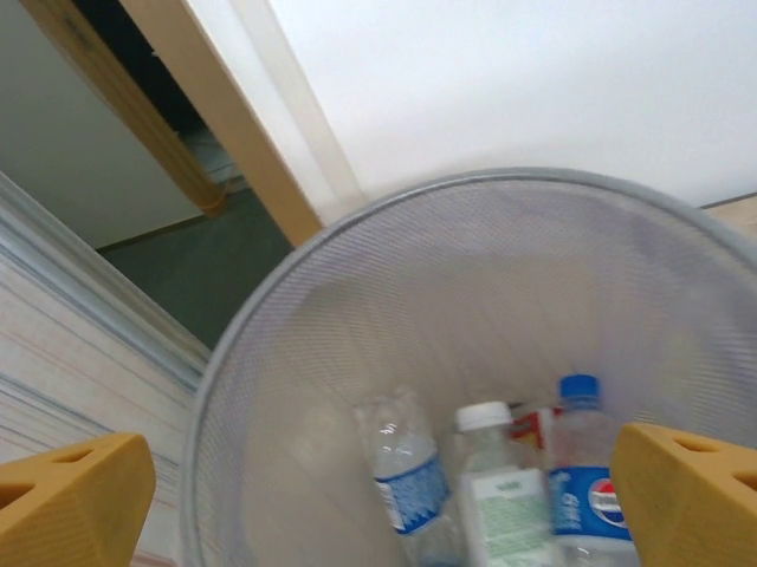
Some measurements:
### The gripper must shift which way to line up with the blue cap at [580, 384], left or right?
right

### How far does the hand have to reach forward to get level with the white cap at [487, 414]? Measure in mm. Roughly is fine. Don't use digits.
two hundred millimetres

### So how far away from us is the blue cap at [580, 384] in this picture? Measure in mm. Roughly is fine. Don't use digits.
three hundred forty-two millimetres

